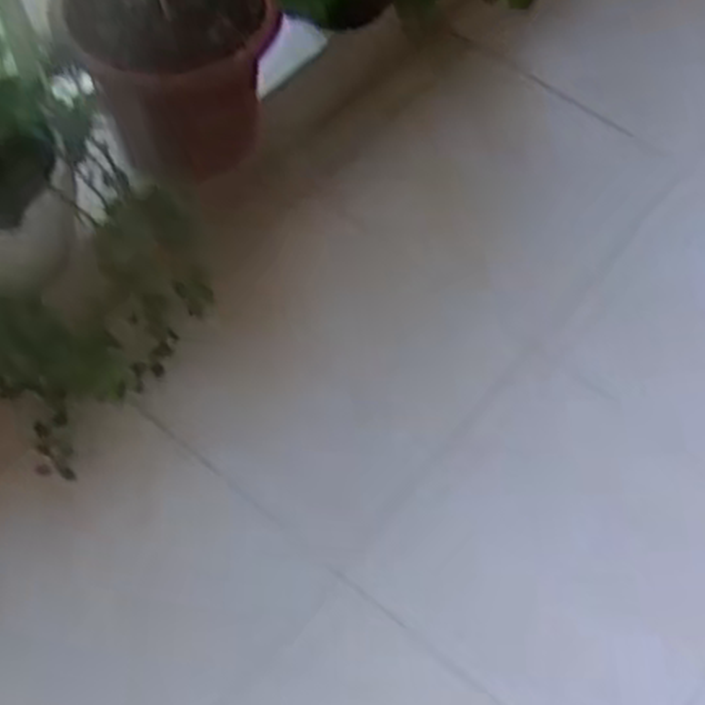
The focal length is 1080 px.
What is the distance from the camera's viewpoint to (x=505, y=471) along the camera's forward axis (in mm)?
1049

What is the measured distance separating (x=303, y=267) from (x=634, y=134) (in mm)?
426

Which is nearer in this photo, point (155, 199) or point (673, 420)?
point (155, 199)

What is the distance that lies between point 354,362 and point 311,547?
190mm

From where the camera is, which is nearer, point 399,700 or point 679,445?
point 399,700

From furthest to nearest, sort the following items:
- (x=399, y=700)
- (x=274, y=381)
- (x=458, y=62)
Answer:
1. (x=458, y=62)
2. (x=274, y=381)
3. (x=399, y=700)

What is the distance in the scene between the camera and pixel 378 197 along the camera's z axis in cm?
109.5

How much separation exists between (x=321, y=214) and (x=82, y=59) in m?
0.287

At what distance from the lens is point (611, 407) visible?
1089 millimetres

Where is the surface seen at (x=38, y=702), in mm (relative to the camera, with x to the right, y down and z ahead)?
(-247, 275, 878)

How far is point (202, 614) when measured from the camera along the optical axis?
3.019 ft

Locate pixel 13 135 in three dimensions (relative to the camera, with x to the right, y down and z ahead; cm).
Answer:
(-25.6, -16.4, 82.5)

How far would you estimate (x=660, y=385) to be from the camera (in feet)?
3.599

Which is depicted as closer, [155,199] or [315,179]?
[155,199]

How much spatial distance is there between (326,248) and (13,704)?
492mm

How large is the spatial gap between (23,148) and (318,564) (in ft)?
1.394

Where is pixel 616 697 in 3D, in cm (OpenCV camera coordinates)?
(22.4, 29.3, 92.0)

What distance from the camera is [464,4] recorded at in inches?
46.40

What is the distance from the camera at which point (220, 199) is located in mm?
1013

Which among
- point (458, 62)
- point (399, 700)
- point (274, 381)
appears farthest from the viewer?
point (458, 62)

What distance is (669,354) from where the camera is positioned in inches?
43.85

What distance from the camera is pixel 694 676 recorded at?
92.8 cm

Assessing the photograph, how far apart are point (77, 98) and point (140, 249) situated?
139 millimetres
